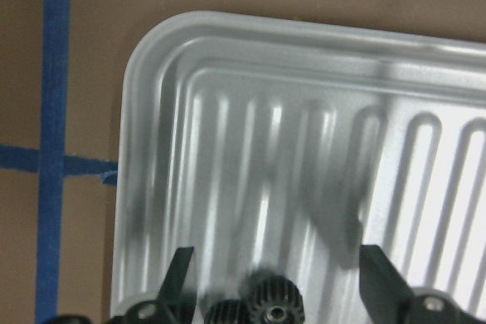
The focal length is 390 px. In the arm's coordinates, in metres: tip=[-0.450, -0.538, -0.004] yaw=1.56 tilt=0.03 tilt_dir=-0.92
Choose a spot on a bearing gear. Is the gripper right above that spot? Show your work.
Bearing gear: at (271, 306)
Spot straight below the gripper: (276, 263)
Gap right in the picture ≈ -0.003 m
Gap up in the picture ≈ -0.011 m
Picture right, in the arm's axes = (cos(yaw), sin(yaw)) = (cos(1.56), sin(1.56)) = (0.011, 1.000)
Picture up, in the arm's axes = (-sin(yaw), cos(yaw)) = (-1.000, 0.011)
Move = gap right · picture right + gap up · picture up = -0.003 · (0.011, 1.000) + (-0.011) · (-1.000, 0.011) = (0.011, -0.003) m
New position = tip + move = (-0.450, -0.538) + (0.011, -0.003) = (-0.439, -0.541) m
Distance to move = √(0.011² + (-0.003)²) = 0.011 m
Lined up (within 0.02 m)? 0.011 < 0.02, so yes
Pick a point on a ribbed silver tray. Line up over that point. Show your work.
Ribbed silver tray: at (230, 134)
Spot straight below the gripper: (276, 263)
Gap right in the picture ≈ -0.018 m
Gap up in the picture ≈ 0.055 m
Picture right, in the arm's axes = (cos(yaw), sin(yaw)) = (cos(1.56), sin(1.56)) = (0.011, 1.000)
Picture up, in the arm's axes = (-sin(yaw), cos(yaw)) = (-1.000, 0.011)
Move = gap right · picture right + gap up · picture up = -0.018 · (0.011, 1.000) + 0.055 · (-1.000, 0.011) = (-0.055, -0.017) m
New position = tip + move = (-0.450, -0.538) + (-0.055, -0.017) = (-0.505, -0.555) m
Distance to move = √((-0.055)² + (-0.017)²) = 0.058 m
Lined up before the move (within 0.02 m)? 0.058 ≥ 0.02, so no
